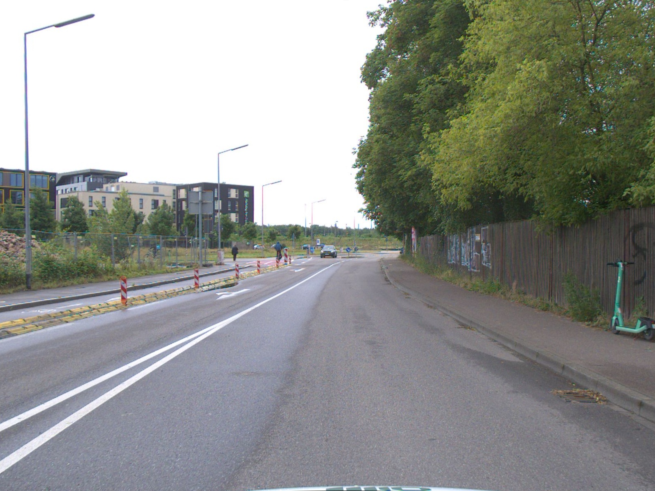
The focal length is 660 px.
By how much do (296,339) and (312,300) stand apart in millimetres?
8211

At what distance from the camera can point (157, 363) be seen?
28.7 feet

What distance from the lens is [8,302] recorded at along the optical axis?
19.3 m

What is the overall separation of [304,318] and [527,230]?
6.92 m

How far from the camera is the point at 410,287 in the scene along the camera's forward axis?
2383 cm

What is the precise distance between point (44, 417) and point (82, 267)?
23180mm

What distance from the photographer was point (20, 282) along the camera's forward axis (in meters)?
23.1

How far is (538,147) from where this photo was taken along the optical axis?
37.4ft

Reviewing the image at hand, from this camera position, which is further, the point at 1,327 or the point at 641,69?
the point at 1,327

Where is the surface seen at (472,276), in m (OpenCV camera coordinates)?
(5.24, 1.07, 23.84)

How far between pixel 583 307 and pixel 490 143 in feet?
12.6

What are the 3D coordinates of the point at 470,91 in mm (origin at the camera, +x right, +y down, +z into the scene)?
(3500, -3579, 15997)

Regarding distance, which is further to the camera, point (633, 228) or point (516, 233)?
point (516, 233)

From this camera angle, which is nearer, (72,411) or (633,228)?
(72,411)

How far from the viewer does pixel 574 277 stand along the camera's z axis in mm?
14451

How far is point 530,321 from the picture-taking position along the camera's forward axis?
42.3 feet

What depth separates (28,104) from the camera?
22.7m

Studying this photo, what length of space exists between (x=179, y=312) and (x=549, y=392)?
1057 cm

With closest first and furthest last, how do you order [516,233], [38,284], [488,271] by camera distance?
[516,233] < [488,271] < [38,284]

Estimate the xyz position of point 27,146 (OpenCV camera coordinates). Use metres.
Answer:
(-10.14, -3.18, 22.61)

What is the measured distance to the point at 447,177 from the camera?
14.3 m

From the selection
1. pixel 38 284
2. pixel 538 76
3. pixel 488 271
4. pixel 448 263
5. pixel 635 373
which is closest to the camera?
pixel 635 373

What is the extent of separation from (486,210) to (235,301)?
43.4ft
